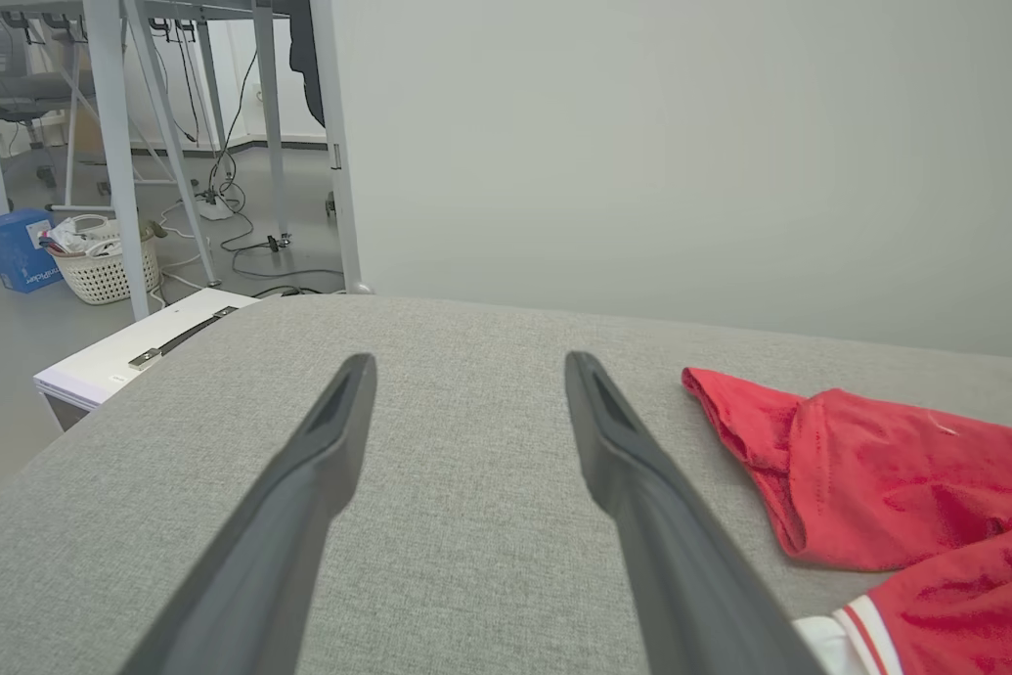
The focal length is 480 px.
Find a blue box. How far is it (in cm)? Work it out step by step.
Pixel: (16, 249)
Endpoints: (10, 211), (39, 288)
Apparent span = √((39 − 10)² + (288 − 211)²) = 82 px
Physical span ≈ 21.7 cm
Distance = focal length × physical span ÷ apparent span = 480 × 21.7 ÷ 82 = 127.0 cm
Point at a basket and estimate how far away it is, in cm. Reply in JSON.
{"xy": [93, 268], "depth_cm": 119.3}
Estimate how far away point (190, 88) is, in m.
2.33
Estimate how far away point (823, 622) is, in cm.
18.9
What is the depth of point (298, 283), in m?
1.37
